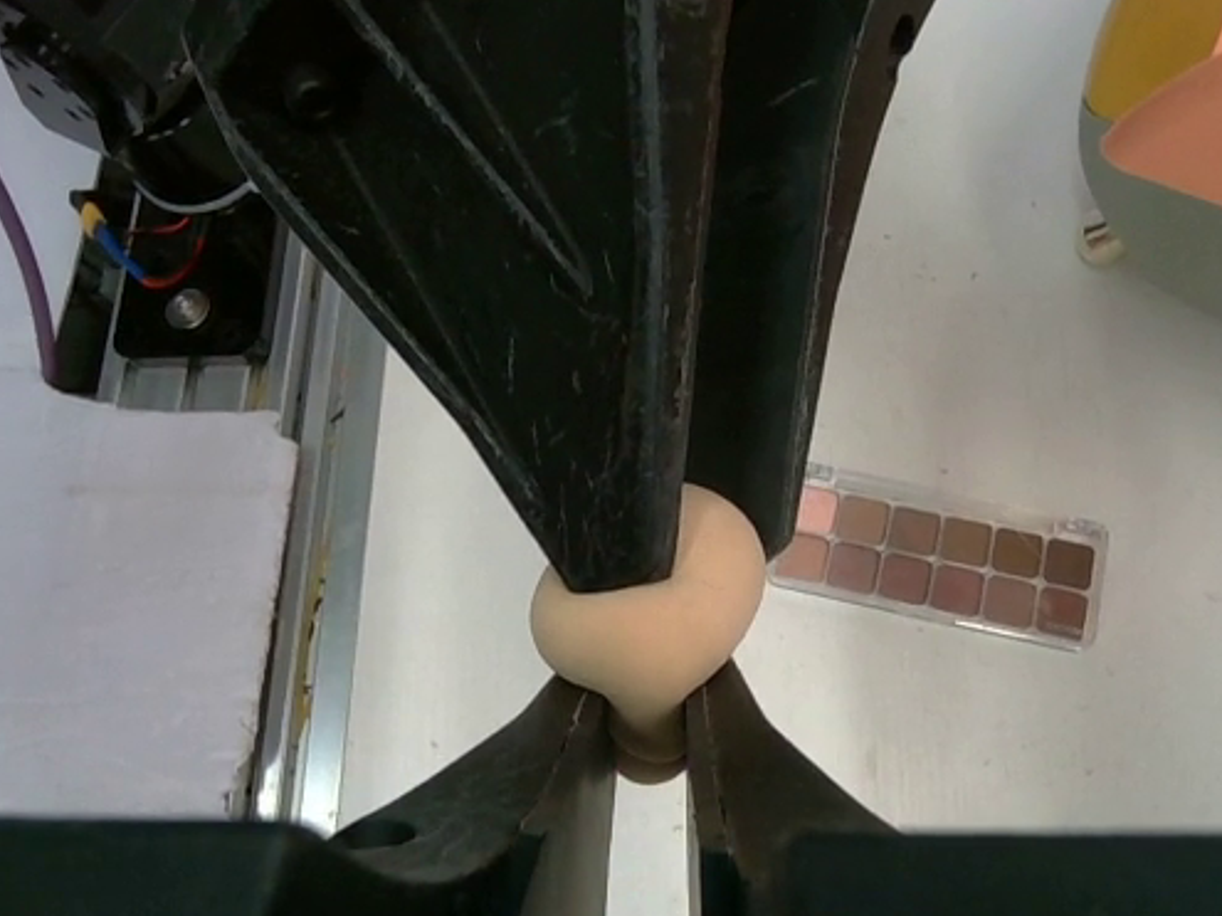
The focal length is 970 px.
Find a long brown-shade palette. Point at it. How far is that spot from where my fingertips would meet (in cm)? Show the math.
Where the fingertips would meet: pixel (656, 658), depth ≈ 14.9 cm
Long brown-shade palette: pixel (885, 546), depth ≈ 39.5 cm
Ahead = object depth - fingertip depth = 39.5 - 14.9 = 24.6 cm
Right of the fingertips ≈ 8.3 cm
Down from the fingertips ≈ -1.8 cm
Straight-line distance = sqrt(ahead^2 + right^2 + down^2) = sqrt(24.6^2 + 8.3^2 + (-1.8)^2) = 26.0 cm
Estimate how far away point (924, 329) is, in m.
0.425
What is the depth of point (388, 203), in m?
0.120
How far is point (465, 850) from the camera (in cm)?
6.9
